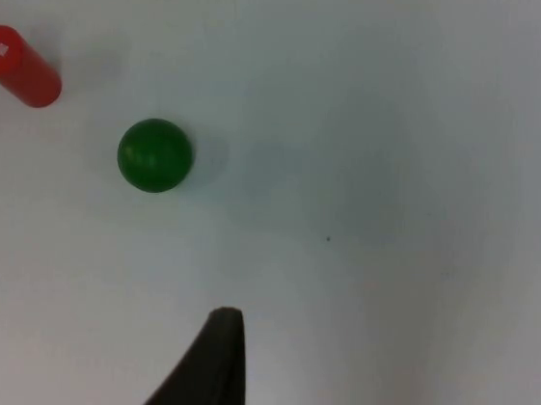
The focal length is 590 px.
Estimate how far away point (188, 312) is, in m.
0.354
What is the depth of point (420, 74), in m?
0.386
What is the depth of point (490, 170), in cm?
37.1
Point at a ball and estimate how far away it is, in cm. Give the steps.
Position in the image: (155, 154)
Endpoints: (128, 129), (181, 182)
Size in pixels = √((181 − 128)² + (182 − 129)²) = 75 px
Physical size ≈ 4.3 cm
Depth = focal length × physical size ÷ size in pixels = 590 × 4.3 ÷ 75 = 33.8 cm
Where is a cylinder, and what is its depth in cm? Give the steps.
Position in the image: (18, 67)
Endpoints: (0, 84), (34, 50)
Size in pixels = √((34 − 0)² + (84 − 50)²) = 48 px
Physical size ≈ 2.8 cm
Depth = focal length × physical size ÷ size in pixels = 590 × 2.8 ÷ 48 = 34.4 cm
